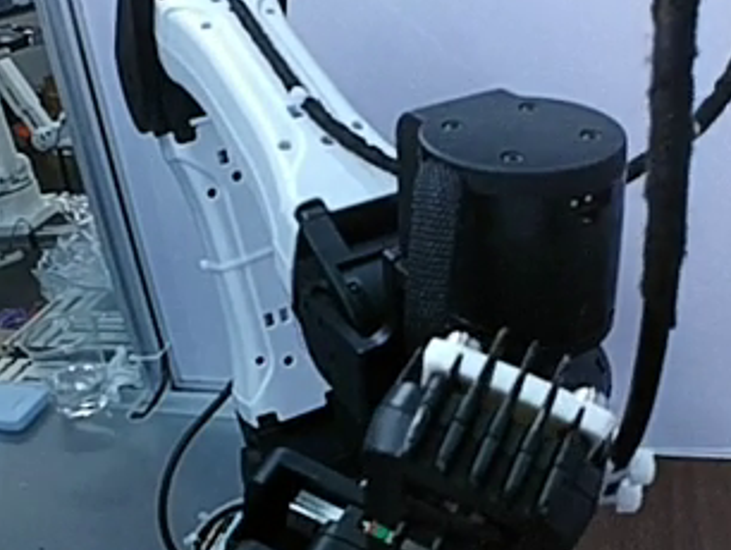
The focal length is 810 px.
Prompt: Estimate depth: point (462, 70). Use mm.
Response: 613 mm

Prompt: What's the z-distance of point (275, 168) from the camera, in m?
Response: 0.327 m

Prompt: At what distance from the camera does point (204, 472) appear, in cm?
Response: 71.2 cm

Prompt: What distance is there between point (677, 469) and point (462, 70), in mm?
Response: 367 mm

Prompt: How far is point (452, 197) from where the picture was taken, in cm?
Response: 22.1 cm

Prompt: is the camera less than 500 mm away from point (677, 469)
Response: Nope

